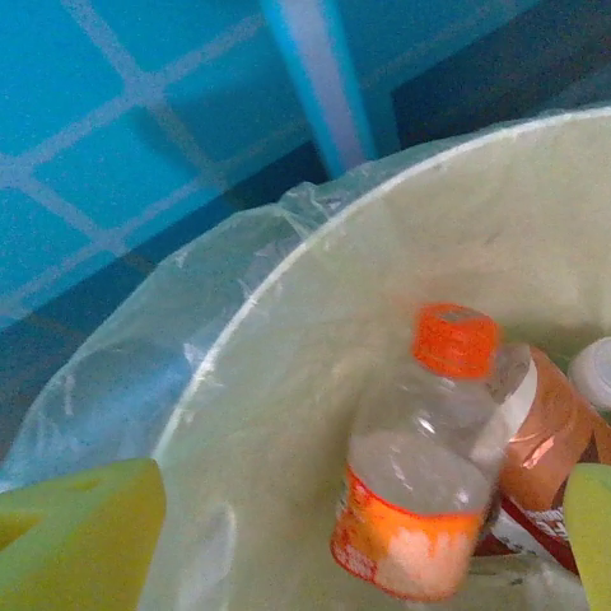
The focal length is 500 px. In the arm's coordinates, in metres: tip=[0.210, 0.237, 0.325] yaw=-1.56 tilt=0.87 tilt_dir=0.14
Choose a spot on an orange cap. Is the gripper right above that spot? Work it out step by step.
Orange cap: at (456, 340)
Going straight down, the gripper lands at: (406, 496)
Offset right in the image ~ 0.022 m
Offset up in the image ~ 0.054 m
Image right, in the arm's axes = (cos(yaw), sin(yaw)) = (cos(-1.56), sin(-1.56)) = (0.011, -1.000)
Image up, in the arm's axes = (-sin(yaw), cos(yaw)) = (1.000, 0.011)
Move = offset right * image right + offset up * image up = 0.022 * (0.011, -1.000) + 0.054 * (1.000, 0.011) = (0.054, -0.021) m
Target = tip + move = (0.210, 0.237) + (0.054, -0.021) = (0.264, 0.216) m
Distance to move = sqrt(0.054**2 + (-0.021)**2) = 0.058 m
Lined up (within 0.02 m)? 0.058 >= 0.02, so no
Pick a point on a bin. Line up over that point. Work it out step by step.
Bin: at (583, 225)
Going straight down, the gripper lands at: (406, 496)
Offset right in the image ~ 0.070 m
Offset up in the image ~ 0.091 m
Image right, in the arm's axes = (cos(yaw), sin(yaw)) = (cos(-1.56), sin(-1.56)) = (0.011, -1.000)
Image up, in the arm's axes = (-sin(yaw), cos(yaw)) = (1.000, 0.011)
Move = offset right * image right + offset up * image up = 0.070 * (0.011, -1.000) + 0.091 * (1.000, 0.011) = (0.092, -0.069) m
Target = tip + move = (0.210, 0.237) + (0.092, -0.069) = (0.302, 0.168) m
Distance to move = sqrt(0.092**2 + (-0.069)**2) = 0.115 m
Lined up to begin with (within 0.02 m)? 0.115 >= 0.02, so no
